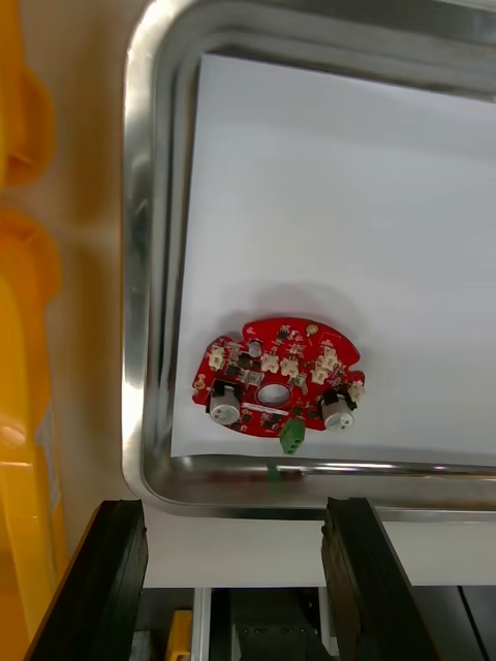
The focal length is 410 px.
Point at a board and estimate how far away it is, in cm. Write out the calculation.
Location: (277, 384)
Opposite edges: (194, 388), (349, 367)
Apparent size = √((349 − 194)² + (388 − 367)²) = 156 px
True size ≈ 8.5 cm
Distance from the camera = focal length × true size / apparent size = 410 × 8.5 / 156 = 22.3 cm
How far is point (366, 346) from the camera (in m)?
0.23
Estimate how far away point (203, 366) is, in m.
0.21
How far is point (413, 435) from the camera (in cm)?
26.0
